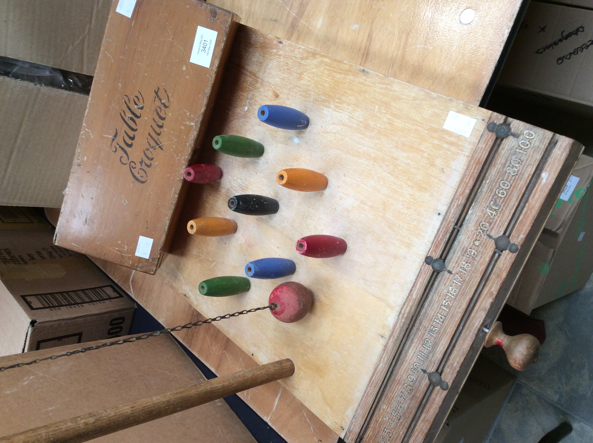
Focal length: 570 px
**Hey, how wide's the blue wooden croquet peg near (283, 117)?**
0.024 metres

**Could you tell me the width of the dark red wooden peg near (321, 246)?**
0.023 metres

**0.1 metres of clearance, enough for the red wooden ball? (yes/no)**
Yes

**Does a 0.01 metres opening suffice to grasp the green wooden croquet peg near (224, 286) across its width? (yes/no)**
No

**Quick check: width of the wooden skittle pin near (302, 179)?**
0.023 metres

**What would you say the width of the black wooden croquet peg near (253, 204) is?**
0.023 metres

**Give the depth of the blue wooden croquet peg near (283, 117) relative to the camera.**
0.603 metres

